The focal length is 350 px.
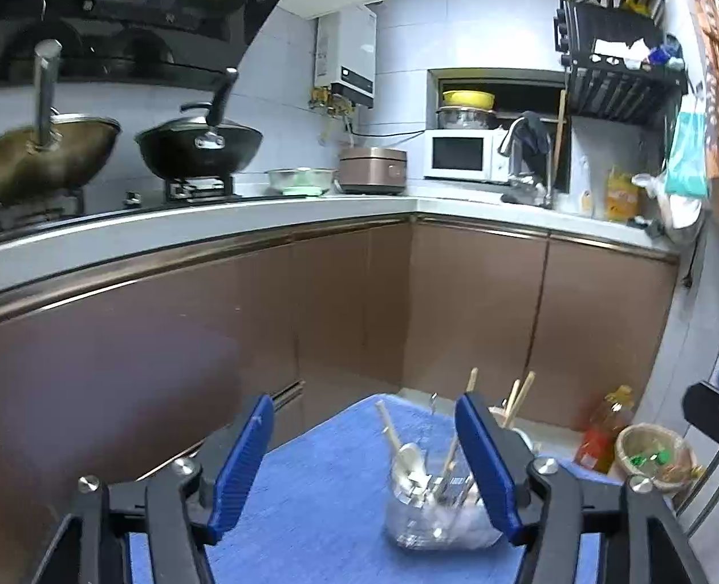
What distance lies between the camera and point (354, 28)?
4.274ft

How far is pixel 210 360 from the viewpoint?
52.1cm

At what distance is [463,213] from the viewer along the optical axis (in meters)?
1.057

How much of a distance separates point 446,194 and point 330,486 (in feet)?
4.844

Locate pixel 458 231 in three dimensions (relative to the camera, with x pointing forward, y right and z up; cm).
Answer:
(108.6, 31.9, 19.5)

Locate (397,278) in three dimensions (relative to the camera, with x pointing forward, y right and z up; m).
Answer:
(1.110, 0.120, 0.045)

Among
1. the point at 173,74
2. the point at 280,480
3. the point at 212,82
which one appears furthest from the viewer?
the point at 212,82

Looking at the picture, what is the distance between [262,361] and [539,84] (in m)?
1.768

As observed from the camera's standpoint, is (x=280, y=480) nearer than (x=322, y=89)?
Yes

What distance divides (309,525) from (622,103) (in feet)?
5.060

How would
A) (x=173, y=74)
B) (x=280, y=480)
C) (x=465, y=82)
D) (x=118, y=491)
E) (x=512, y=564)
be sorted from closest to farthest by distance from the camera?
(x=118, y=491)
(x=512, y=564)
(x=280, y=480)
(x=173, y=74)
(x=465, y=82)

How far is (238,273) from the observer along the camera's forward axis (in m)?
0.548

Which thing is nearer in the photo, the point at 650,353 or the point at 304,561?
the point at 304,561

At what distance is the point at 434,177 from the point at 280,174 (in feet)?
2.679

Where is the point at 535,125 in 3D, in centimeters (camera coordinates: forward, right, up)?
(111.8, 67.5, 64.9)

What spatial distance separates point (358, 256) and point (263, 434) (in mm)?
791

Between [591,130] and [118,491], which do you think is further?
[591,130]

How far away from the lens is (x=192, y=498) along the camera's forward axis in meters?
0.069

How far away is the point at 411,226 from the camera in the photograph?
1.153 m

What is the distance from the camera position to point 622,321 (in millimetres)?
855

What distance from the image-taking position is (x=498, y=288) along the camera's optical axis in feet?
3.478

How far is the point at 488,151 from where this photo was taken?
141.1 cm

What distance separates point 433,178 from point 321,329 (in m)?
1.139
